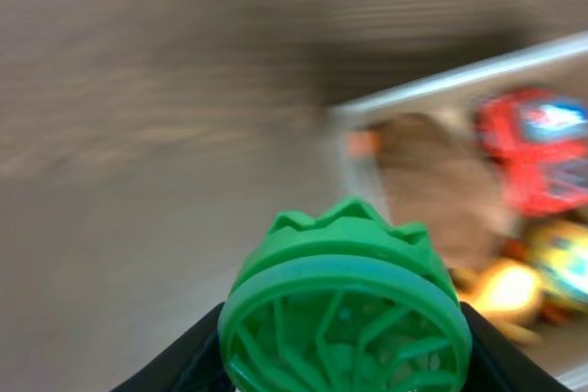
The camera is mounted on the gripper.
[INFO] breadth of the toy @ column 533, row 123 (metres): 0.061
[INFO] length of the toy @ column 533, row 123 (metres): 0.090
